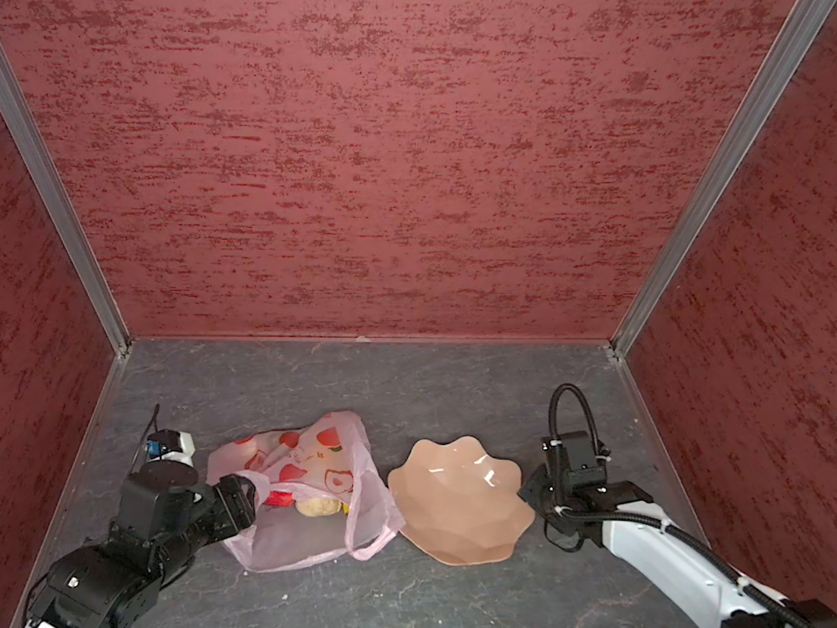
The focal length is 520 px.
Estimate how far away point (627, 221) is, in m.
1.032
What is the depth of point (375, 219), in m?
1.015
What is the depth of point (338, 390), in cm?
115.0
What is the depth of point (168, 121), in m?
0.879
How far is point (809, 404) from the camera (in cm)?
77.0
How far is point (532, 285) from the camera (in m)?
1.152
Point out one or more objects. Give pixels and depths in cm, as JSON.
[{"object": "pink wavy bowl", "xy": [459, 502], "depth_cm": 97.3}]
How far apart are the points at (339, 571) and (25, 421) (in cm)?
60.4
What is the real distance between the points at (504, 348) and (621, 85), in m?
0.558
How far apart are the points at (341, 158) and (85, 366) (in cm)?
69.0
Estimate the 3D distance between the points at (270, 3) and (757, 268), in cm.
87.3
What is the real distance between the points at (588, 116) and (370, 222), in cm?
40.7
